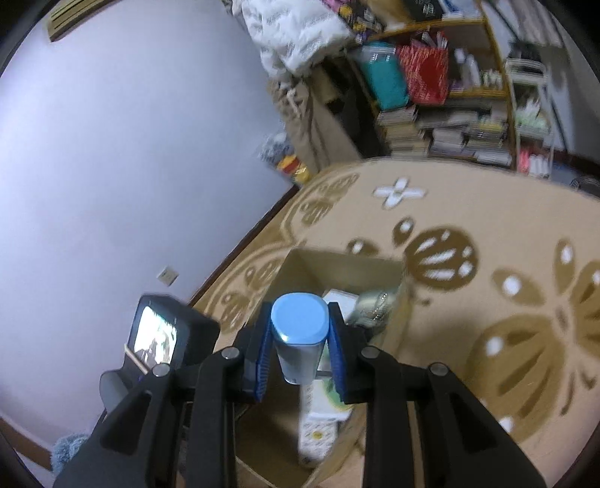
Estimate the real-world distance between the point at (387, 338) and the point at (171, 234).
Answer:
It's about 122.2 centimetres.
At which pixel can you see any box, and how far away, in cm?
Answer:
(338, 270), 28.8 centimetres
